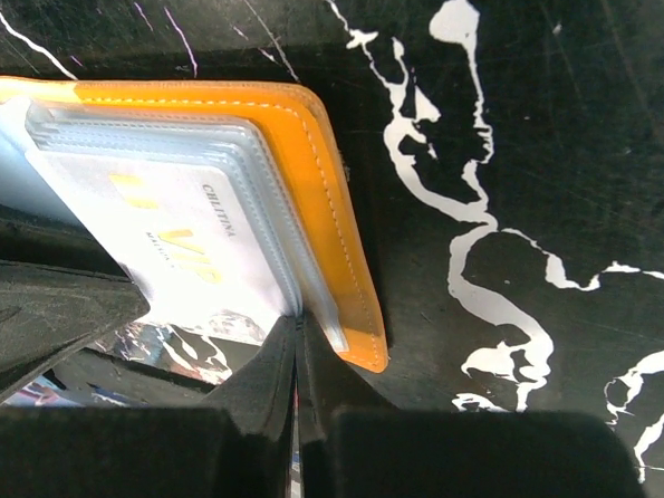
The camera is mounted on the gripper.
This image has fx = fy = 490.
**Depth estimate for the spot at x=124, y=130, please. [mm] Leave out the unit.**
99

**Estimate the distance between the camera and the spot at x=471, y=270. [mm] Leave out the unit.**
113

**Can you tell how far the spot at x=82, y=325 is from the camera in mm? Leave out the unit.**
139

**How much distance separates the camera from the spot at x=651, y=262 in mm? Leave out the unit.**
94

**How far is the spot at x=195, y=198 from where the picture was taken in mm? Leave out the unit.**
105

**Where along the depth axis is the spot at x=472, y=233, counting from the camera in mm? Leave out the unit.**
104

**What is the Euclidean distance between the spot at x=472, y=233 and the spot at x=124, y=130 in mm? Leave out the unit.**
76

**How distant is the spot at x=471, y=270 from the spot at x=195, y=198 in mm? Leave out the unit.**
64

